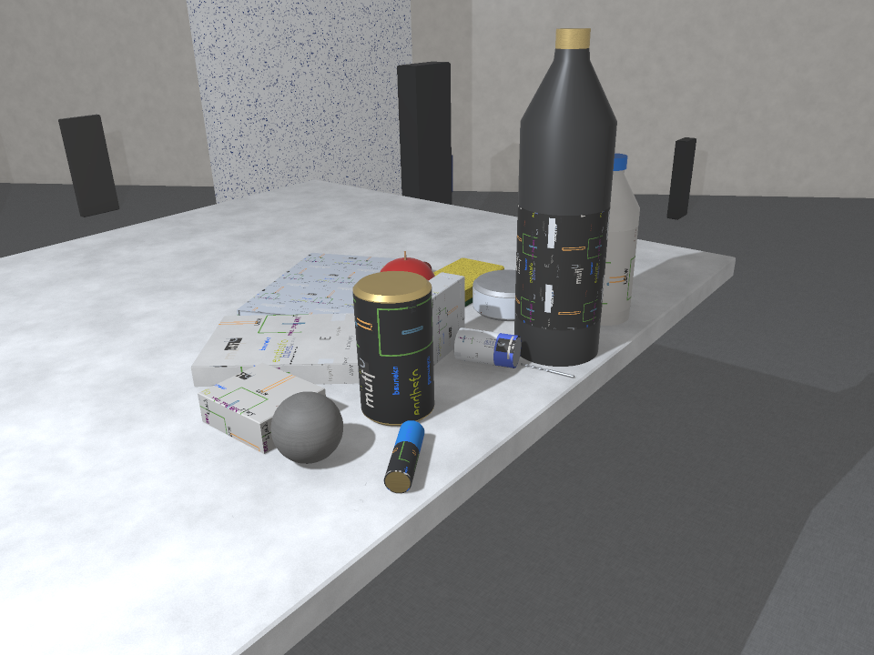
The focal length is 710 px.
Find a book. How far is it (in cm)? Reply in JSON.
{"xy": [281, 347], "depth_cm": 71.5}
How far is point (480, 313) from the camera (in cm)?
83.0
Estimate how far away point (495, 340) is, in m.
0.702
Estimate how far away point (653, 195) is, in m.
3.892
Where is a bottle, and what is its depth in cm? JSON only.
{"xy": [564, 208], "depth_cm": 64.8}
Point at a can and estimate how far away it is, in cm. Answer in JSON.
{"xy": [394, 347], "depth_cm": 58.3}
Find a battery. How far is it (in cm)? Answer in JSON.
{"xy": [404, 458], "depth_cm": 54.0}
